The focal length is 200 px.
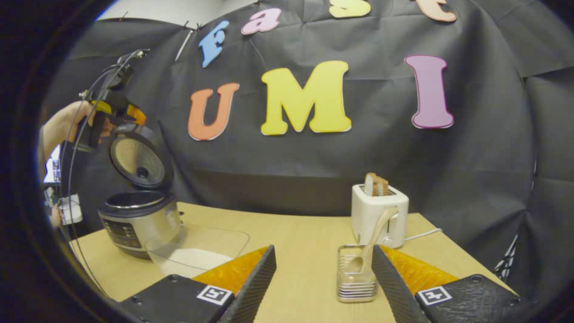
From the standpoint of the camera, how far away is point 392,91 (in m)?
0.581

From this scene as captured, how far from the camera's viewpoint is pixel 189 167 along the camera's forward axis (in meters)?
1.005

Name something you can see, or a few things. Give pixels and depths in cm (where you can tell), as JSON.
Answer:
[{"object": "rice cooker", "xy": [140, 224]}, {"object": "wooden spoon", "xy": [371, 239]}, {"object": "chopstick holder", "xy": [356, 279], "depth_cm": 23.6}, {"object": "toaster", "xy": [374, 213], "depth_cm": 42.3}, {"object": "worktop", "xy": [301, 316], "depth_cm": 22.7}]

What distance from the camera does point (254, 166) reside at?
32.79 inches

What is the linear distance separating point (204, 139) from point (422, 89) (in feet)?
3.209

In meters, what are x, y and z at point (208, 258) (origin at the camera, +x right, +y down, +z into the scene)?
(-0.217, 0.275, 0.433)

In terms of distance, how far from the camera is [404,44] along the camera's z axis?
1.823 ft

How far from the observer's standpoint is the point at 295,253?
18.22 inches

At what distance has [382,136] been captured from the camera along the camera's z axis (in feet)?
2.003

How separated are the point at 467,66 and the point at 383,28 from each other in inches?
15.04

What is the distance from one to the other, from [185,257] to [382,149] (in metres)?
0.715

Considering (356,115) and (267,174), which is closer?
(356,115)

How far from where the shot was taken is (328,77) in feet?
2.254

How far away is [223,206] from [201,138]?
40.2cm

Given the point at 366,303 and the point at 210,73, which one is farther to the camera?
the point at 210,73

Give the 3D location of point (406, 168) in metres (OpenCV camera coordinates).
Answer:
(0.409, 0.022, 0.604)

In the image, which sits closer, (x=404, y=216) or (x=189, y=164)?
(x=404, y=216)

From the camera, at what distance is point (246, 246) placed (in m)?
0.516
